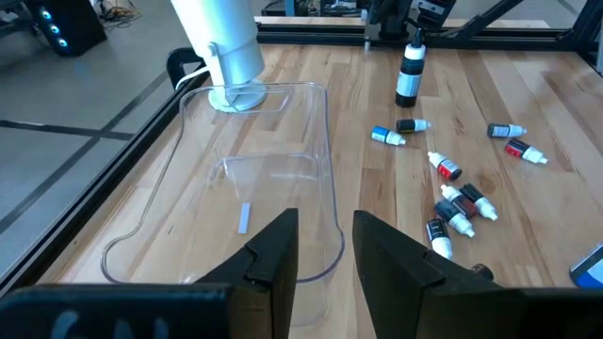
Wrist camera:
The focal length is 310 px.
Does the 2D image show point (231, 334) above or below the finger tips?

below

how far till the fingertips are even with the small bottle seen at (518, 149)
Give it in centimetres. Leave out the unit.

29

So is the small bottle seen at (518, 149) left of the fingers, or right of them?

right

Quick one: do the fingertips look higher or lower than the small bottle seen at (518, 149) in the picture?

lower

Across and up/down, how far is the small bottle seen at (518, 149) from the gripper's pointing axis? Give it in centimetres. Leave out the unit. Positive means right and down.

[27, 5]

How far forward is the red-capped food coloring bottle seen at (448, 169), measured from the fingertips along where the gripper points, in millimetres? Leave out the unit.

261

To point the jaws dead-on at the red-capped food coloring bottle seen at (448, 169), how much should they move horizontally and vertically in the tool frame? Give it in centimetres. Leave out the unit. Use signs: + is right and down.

[17, 7]

